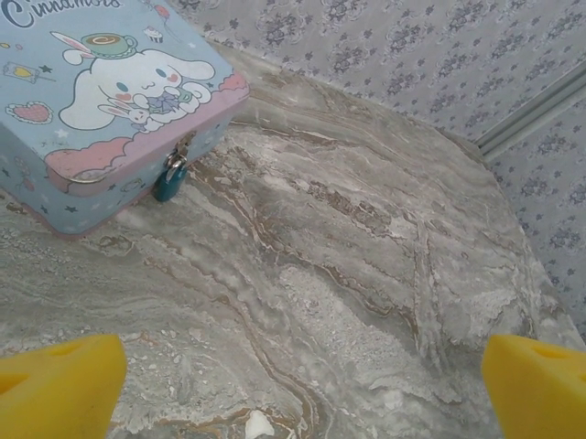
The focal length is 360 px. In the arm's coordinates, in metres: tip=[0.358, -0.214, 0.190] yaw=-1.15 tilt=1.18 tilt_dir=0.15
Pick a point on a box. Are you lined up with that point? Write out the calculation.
Box: pixel (108, 81)
Going straight down, the gripper lands at: (145, 429)
Error right in the image ≈ -0.087 m
Error up in the image ≈ 0.177 m
Image right, in the arm's axes = (cos(yaw), sin(yaw)) = (cos(-1.15), sin(-1.15)) = (0.408, -0.913)
Image up, in the arm's axes = (-sin(yaw), cos(yaw)) = (0.913, 0.408)
Move = error right × image right + error up × image up = -0.087 × (0.408, -0.913) + 0.177 × (0.913, 0.408) = (0.126, 0.152) m
New position = tip + move = (0.358, -0.214) + (0.126, 0.152) = (0.484, -0.062) m
Length of the move = √(0.126² + 0.152²) = 0.197 m
Lined up (within 0.02 m)? 0.197 ≥ 0.02, so no
